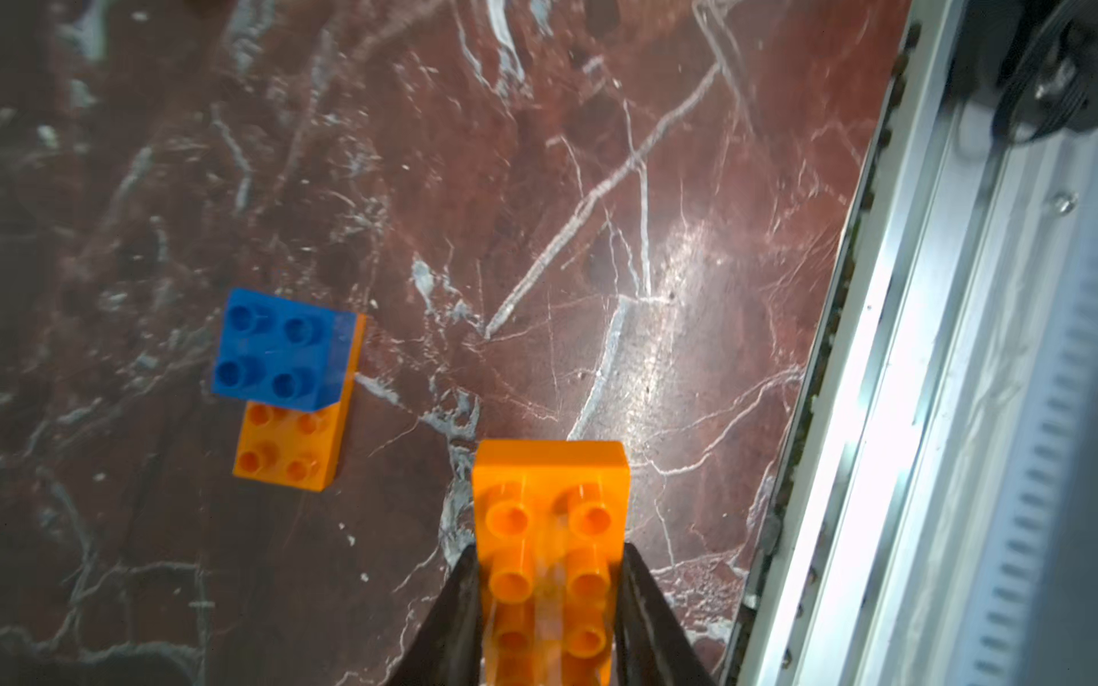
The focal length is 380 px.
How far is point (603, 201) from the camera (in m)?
0.160
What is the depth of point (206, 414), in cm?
14.7
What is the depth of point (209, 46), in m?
0.142
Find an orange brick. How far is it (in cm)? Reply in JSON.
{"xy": [553, 491], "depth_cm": 7.4}
